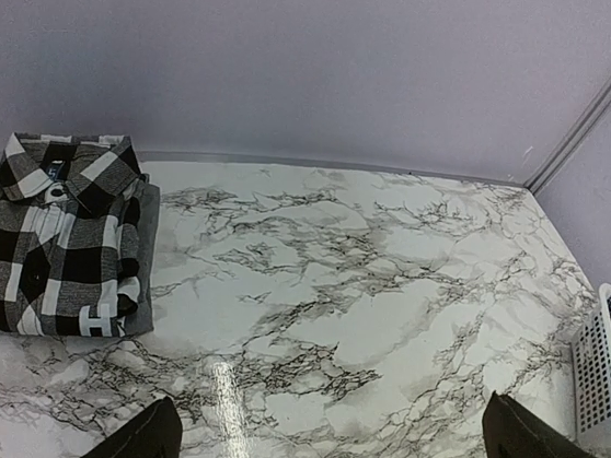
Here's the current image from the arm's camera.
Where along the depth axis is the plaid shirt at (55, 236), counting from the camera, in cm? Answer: Roughly 28.1 centimetres from the viewpoint.
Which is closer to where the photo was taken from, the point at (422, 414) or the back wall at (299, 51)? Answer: It's the point at (422, 414).
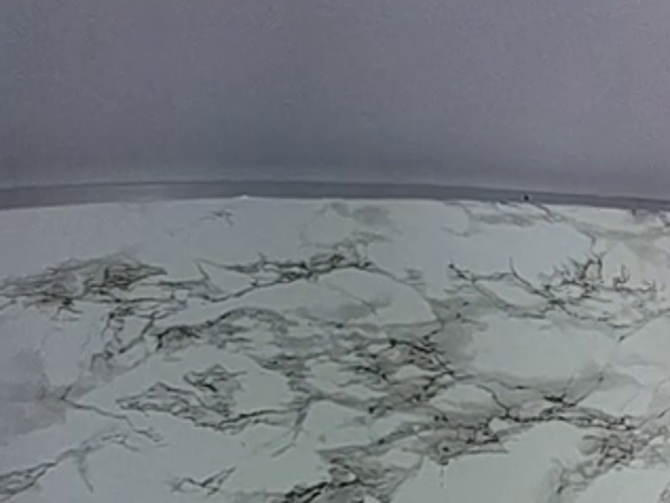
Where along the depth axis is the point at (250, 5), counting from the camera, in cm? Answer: Roughly 43.4 centimetres from the viewpoint.
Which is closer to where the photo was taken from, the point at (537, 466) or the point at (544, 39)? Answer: It's the point at (537, 466).
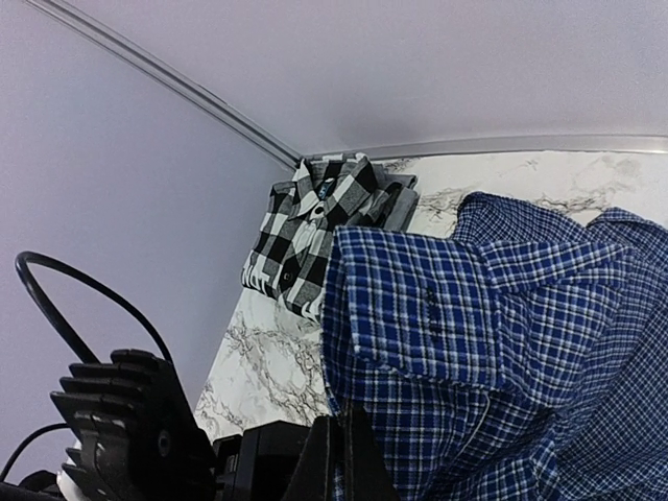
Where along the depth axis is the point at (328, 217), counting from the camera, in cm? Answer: Roughly 46.8 centimetres from the viewpoint.
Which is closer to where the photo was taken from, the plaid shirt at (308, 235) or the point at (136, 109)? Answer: It's the plaid shirt at (308, 235).
